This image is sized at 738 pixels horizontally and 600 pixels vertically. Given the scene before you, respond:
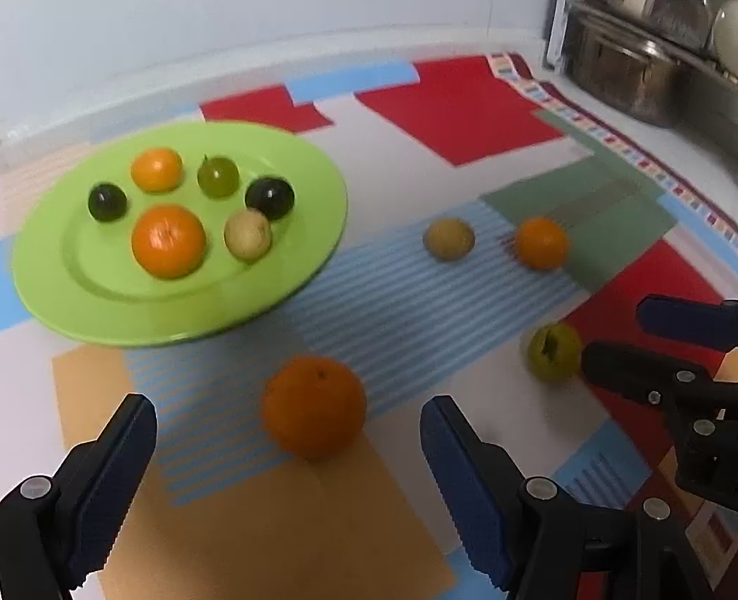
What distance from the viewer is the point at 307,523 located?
15.2 cm

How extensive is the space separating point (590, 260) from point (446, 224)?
0.374 ft

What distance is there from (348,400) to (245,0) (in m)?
0.36

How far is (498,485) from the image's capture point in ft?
0.26

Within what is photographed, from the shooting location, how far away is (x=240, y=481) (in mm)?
160

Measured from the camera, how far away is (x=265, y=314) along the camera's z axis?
21.8 centimetres

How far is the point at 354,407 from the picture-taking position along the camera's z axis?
6.35 inches

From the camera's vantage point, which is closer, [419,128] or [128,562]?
[128,562]

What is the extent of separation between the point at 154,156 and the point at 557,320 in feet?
0.90

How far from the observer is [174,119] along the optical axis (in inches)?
12.95

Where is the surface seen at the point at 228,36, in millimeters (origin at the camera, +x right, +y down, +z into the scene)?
(-120, -244, 333)

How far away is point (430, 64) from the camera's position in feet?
1.48

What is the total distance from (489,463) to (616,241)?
27.3 centimetres

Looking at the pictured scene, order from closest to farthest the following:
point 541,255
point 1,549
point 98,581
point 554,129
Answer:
point 1,549 → point 98,581 → point 541,255 → point 554,129

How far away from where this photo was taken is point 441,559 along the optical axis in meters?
0.15

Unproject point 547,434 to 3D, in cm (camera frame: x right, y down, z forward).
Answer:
(8.6, 6.2, 18.7)

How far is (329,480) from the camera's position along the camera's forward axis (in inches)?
6.52

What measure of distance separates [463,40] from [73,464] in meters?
0.56

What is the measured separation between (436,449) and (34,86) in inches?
15.54

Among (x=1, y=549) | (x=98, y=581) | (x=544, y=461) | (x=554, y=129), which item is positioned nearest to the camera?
(x=1, y=549)

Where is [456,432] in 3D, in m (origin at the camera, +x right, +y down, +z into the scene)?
(0.021, 0.030, 0.097)

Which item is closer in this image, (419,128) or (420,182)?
(420,182)
